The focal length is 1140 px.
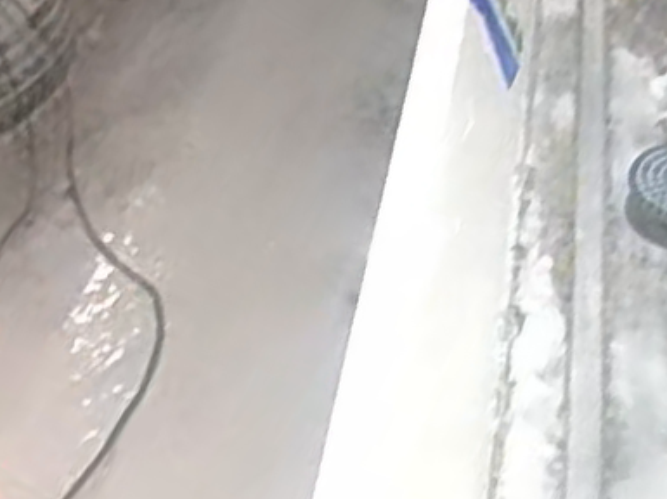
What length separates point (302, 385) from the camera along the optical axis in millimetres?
1608

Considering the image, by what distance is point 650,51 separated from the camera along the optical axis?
0.83 metres

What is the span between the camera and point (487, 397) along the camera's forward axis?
1.944 feet

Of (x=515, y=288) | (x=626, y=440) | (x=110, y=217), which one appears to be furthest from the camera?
(x=110, y=217)

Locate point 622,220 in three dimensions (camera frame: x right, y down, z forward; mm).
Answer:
(177, -18, 688)

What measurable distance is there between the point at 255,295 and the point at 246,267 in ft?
0.17

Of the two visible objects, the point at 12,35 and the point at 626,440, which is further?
the point at 12,35

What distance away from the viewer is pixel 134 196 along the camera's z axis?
1843mm

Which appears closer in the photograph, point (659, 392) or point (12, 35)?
point (659, 392)

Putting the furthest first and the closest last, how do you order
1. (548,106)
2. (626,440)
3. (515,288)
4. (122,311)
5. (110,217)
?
(110,217), (122,311), (548,106), (515,288), (626,440)

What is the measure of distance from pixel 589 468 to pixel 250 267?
3.895 ft

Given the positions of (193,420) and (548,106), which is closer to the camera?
(548,106)

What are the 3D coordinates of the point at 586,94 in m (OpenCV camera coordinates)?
(0.176, -0.108, 0.791)

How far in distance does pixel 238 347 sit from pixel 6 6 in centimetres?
65.6

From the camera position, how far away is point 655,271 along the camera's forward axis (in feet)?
2.16

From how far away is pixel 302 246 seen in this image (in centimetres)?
170.7

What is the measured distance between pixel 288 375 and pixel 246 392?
0.216 feet

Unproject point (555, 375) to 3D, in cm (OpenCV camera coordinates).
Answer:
(11.9, 6.7, 60.4)

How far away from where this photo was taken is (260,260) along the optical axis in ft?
5.63

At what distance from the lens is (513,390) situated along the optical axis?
1.973 feet

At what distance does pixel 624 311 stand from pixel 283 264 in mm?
1091

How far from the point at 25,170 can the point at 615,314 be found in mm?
1404

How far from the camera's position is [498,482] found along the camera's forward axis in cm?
55.5
